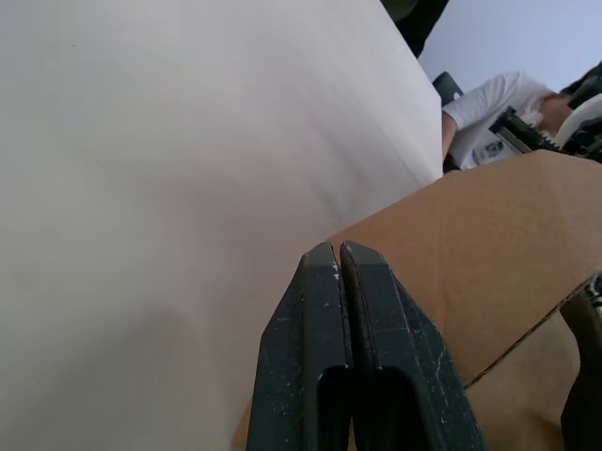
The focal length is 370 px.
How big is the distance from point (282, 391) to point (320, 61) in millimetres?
272

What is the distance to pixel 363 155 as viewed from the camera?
26.1 cm

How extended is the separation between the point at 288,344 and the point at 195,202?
3.04 inches

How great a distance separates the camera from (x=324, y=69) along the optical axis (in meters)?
0.279

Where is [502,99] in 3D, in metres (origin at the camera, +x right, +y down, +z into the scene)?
(0.552, -0.343, 1.005)

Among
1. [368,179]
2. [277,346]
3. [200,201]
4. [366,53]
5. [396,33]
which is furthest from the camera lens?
[396,33]

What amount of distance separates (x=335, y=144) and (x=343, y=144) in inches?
0.44

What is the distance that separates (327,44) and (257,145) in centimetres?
19.0

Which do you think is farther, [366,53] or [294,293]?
[366,53]

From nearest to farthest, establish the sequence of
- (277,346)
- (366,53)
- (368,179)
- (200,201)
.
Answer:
1. (277,346)
2. (200,201)
3. (368,179)
4. (366,53)

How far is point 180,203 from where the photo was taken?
0.398 ft

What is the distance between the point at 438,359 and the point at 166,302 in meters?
0.072

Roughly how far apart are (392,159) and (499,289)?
0.233 m

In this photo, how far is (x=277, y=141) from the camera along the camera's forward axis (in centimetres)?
18.5

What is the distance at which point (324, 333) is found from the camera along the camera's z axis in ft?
0.204

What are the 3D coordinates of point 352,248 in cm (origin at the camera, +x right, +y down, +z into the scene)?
(1.1, 0.5, 8.3)

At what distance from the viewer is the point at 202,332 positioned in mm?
105

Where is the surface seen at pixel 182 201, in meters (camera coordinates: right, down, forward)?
(-0.039, -0.008, 0.122)

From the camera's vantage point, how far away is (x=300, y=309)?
6.9 centimetres

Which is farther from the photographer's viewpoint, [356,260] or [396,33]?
[396,33]

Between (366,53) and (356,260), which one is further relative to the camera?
(366,53)

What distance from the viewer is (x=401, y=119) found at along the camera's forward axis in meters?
0.384

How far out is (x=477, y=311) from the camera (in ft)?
0.273
